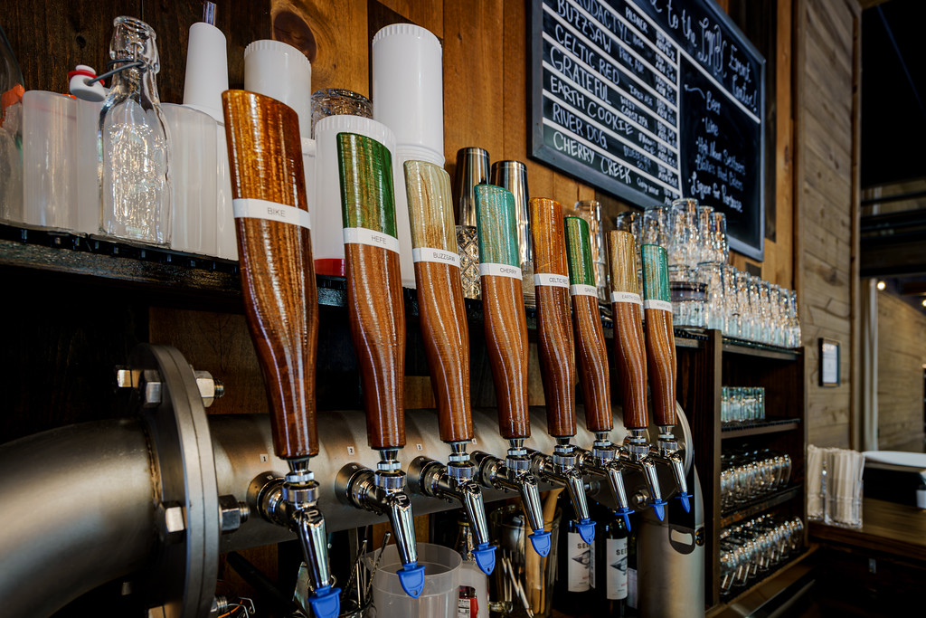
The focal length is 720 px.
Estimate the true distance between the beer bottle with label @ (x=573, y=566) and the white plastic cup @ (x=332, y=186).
~69.5 cm.
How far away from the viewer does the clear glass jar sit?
~59.8 cm.
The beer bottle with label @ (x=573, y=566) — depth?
~107.6 cm.
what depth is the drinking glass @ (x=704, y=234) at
~150.6 cm.
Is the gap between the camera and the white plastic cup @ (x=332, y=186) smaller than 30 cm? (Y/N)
N.
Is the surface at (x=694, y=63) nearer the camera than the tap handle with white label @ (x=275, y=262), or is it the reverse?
The tap handle with white label @ (x=275, y=262).
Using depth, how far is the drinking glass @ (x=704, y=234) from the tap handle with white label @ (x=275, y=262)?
~117.6 cm.
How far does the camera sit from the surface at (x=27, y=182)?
~57.6 cm.
